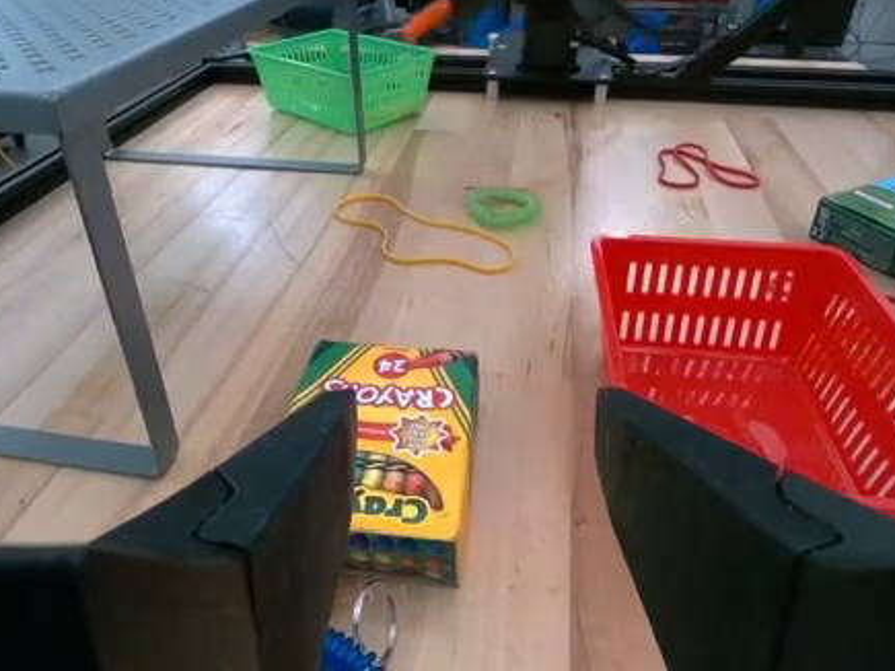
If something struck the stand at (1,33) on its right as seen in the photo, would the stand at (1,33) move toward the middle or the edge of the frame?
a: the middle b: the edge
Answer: b
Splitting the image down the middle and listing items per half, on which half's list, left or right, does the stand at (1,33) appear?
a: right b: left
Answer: b
